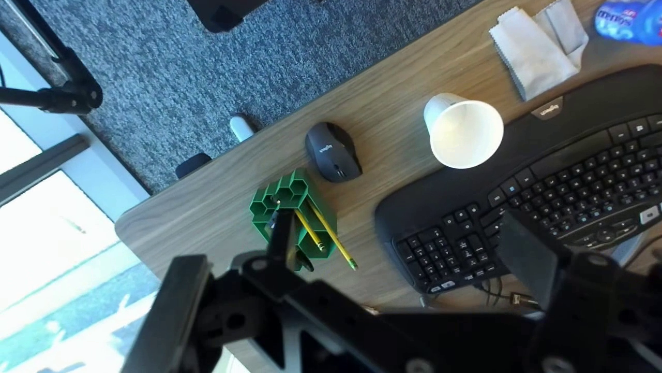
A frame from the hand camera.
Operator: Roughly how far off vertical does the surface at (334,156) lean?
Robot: 85°
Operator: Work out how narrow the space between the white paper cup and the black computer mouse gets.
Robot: 103 mm
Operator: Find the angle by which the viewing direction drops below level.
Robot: 65°
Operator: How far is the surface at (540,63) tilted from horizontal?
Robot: 9°
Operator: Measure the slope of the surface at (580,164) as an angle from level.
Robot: 4°
